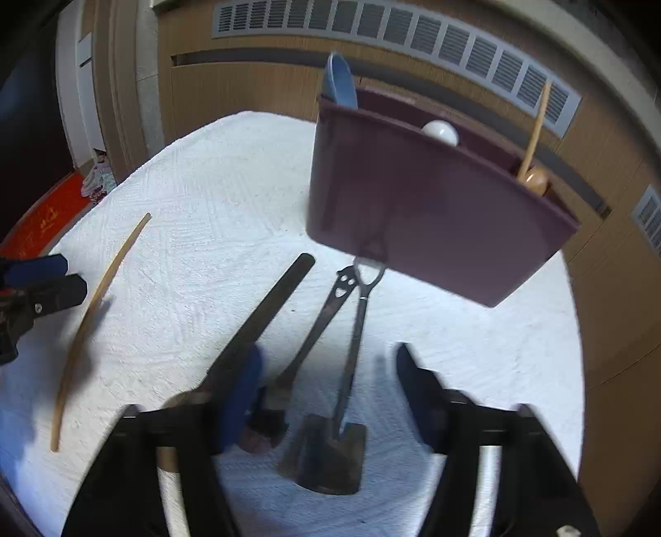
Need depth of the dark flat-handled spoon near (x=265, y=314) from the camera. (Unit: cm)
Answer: 14.7 cm
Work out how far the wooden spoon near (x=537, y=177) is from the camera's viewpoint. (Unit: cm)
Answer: 13.9 cm
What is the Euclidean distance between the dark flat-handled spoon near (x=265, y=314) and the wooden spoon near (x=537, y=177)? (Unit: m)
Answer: 0.227 m
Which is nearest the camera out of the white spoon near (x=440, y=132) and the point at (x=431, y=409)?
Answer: The point at (x=431, y=409)
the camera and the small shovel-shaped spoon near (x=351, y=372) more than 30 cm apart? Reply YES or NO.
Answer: NO
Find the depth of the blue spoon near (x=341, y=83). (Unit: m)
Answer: 0.110 m
